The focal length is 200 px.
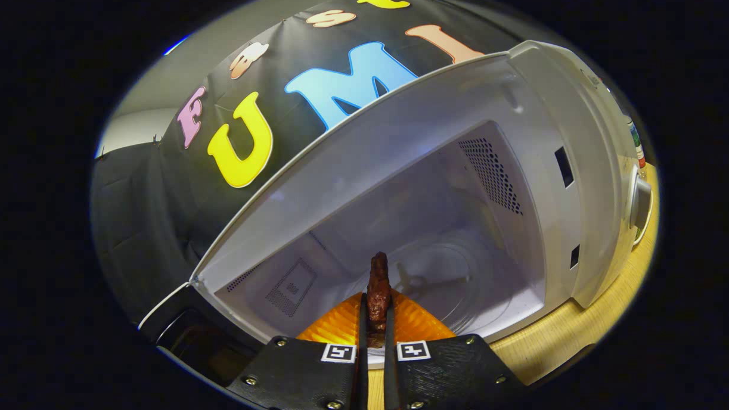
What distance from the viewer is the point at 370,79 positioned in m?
0.423

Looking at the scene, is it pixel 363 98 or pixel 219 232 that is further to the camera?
pixel 219 232

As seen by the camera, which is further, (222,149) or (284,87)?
(222,149)

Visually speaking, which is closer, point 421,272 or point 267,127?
point 421,272

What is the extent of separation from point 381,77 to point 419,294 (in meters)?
0.562

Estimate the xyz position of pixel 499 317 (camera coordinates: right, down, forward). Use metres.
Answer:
(0.118, 0.112, 0.112)

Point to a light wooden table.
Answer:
[561,332]

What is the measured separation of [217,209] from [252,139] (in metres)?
0.323

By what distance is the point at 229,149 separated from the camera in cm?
53.3

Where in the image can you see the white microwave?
(543,111)

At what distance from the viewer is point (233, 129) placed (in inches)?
20.39

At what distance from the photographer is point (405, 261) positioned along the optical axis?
28.9cm

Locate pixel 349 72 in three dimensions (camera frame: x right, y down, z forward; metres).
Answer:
(-0.049, -0.429, 0.425)

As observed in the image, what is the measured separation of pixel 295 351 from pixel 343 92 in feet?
1.873

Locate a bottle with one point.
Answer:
[636,141]

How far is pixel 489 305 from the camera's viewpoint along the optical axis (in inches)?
5.27

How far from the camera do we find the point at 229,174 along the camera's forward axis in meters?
0.549

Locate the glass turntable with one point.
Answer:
(441, 278)

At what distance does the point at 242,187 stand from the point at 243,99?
0.374 meters

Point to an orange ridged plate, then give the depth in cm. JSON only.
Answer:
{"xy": [418, 326], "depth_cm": 8.1}

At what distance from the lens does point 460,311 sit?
151 mm

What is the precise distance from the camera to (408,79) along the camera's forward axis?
40.7cm
